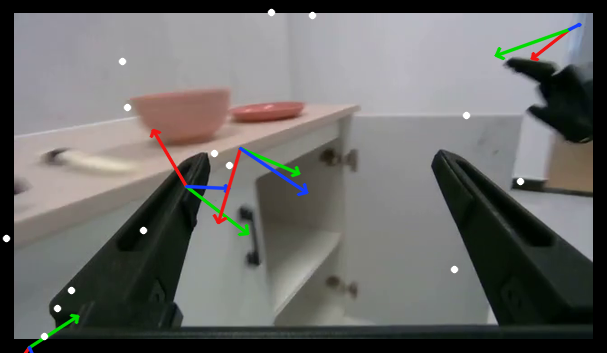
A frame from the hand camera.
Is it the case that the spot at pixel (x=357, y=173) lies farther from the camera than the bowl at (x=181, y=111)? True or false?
true

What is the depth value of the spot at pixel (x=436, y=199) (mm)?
~752 mm

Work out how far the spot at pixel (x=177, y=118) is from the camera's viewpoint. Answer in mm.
~431 mm

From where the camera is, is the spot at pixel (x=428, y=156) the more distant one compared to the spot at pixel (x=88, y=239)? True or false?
true

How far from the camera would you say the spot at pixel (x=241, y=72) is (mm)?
~1321 mm

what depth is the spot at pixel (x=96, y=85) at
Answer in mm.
~817 mm

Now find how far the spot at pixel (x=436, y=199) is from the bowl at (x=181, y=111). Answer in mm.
~629 mm

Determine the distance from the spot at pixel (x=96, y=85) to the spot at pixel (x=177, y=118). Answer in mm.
~573 mm

